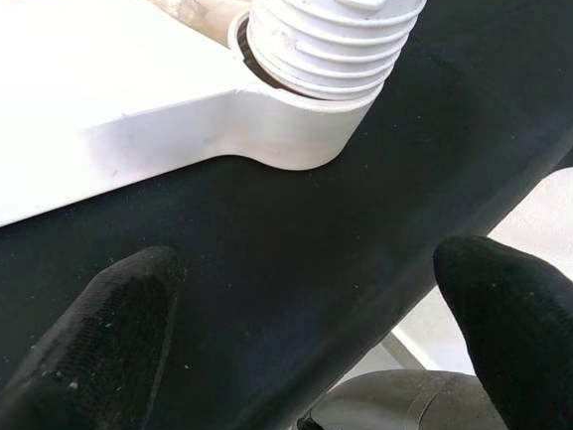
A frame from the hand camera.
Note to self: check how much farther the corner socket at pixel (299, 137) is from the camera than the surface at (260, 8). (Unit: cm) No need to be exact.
4 centimetres.
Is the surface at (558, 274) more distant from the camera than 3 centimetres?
Yes.
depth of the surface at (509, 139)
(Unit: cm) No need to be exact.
24 centimetres.
